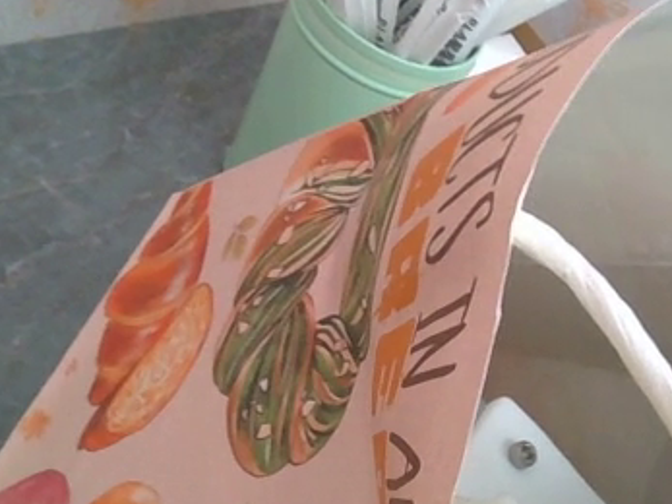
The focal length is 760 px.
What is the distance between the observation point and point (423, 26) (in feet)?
1.244

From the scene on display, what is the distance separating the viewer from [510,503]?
0.134 metres

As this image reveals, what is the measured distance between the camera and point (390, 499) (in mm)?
82

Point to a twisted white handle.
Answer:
[671, 419]

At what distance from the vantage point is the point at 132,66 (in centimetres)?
53.8

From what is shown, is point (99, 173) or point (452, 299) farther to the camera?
point (99, 173)

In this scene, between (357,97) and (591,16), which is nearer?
(357,97)

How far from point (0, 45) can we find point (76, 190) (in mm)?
119

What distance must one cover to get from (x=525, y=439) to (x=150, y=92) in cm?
43.8

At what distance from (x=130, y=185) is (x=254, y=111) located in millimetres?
88

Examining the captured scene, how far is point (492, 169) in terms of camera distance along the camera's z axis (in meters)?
0.094

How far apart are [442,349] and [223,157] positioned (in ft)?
1.473

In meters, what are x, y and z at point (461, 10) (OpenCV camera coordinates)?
(0.059, -0.111, 0.359)

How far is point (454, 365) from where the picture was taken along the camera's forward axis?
82 millimetres

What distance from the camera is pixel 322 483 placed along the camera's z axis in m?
0.119

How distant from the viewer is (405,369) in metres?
0.091

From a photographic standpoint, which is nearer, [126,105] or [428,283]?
[428,283]

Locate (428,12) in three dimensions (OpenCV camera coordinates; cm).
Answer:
(4.5, -11.4, 37.4)
